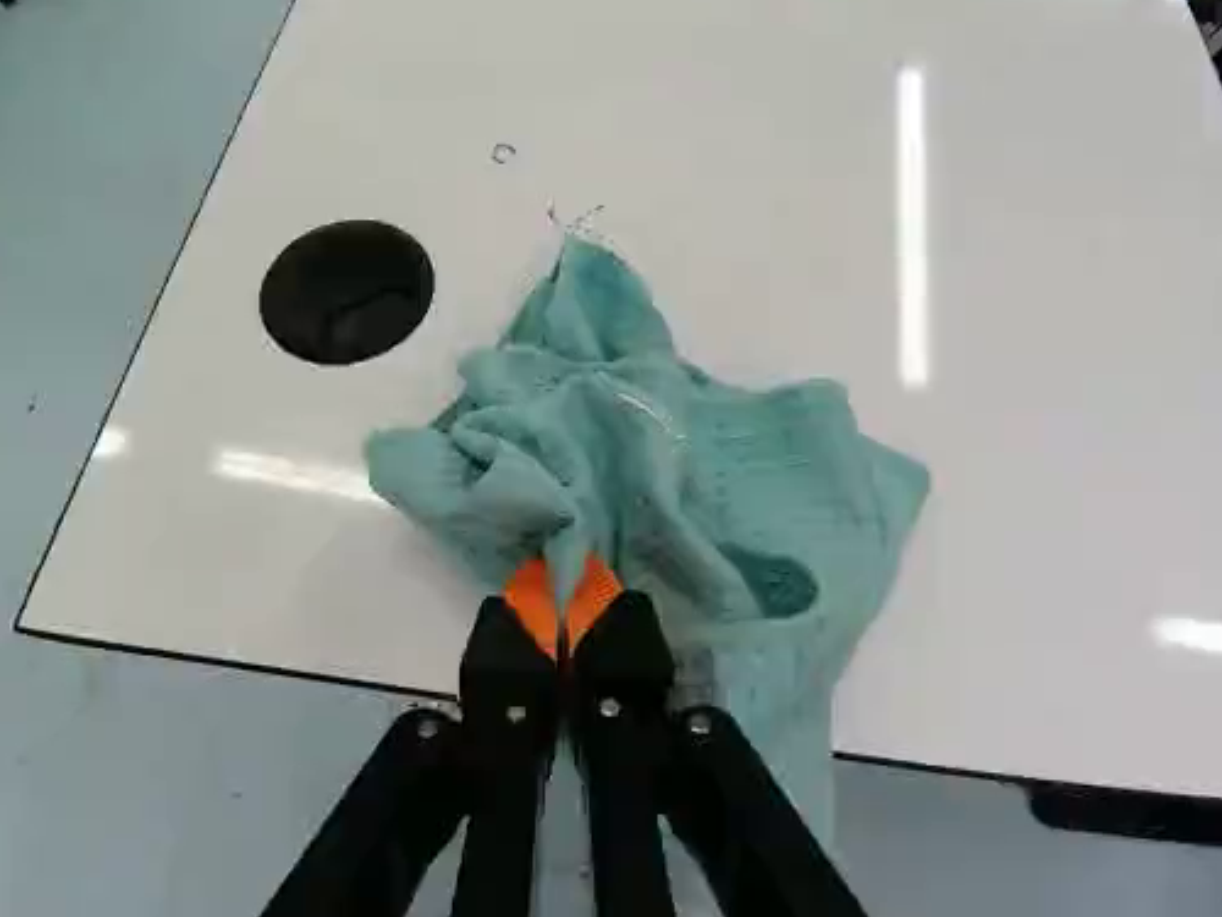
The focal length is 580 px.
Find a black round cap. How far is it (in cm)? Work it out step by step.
Pixel: (345, 292)
Edge pixels: (260, 293), (433, 293)
Span in pixels = 433 - 260 = 173 px
Physical span ≈ 8.9 cm
Depth = focal length × physical span / span in pixels = 580 × 8.9 / 173 = 29.8 cm
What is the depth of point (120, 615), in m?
0.245
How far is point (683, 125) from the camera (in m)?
0.338
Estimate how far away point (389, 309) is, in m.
0.296
